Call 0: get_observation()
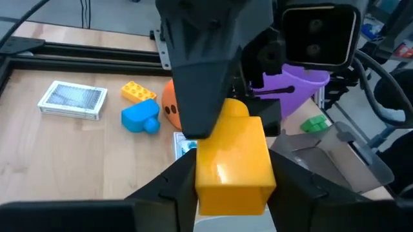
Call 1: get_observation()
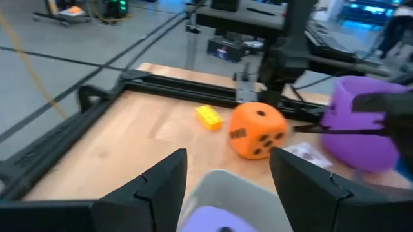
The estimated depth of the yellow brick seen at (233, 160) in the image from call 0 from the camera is 9 cm.
